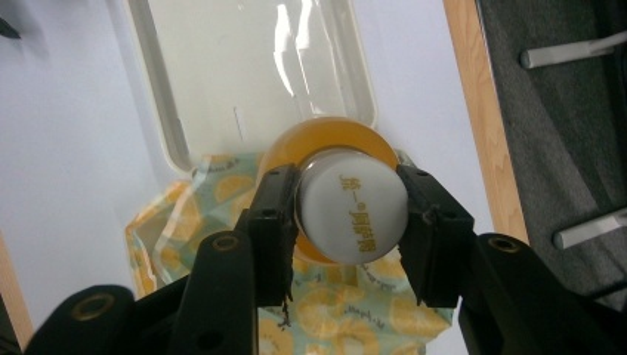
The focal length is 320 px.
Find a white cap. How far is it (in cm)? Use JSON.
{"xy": [351, 197], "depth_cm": 8.8}
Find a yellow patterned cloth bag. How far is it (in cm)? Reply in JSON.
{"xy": [355, 314], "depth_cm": 27.8}
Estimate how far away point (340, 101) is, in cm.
35.3
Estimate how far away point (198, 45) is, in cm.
31.1
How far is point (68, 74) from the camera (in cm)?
28.2
